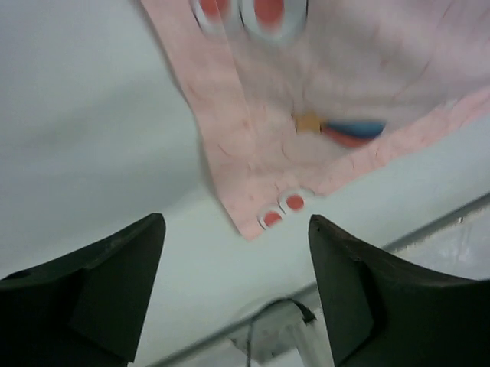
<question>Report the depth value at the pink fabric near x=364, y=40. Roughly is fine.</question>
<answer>0.20 metres.</answer>
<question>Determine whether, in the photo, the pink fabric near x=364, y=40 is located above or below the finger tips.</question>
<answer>Above.</answer>
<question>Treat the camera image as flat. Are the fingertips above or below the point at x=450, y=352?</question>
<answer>Above.</answer>
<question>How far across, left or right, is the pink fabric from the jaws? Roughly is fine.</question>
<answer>0.08 metres right.</answer>
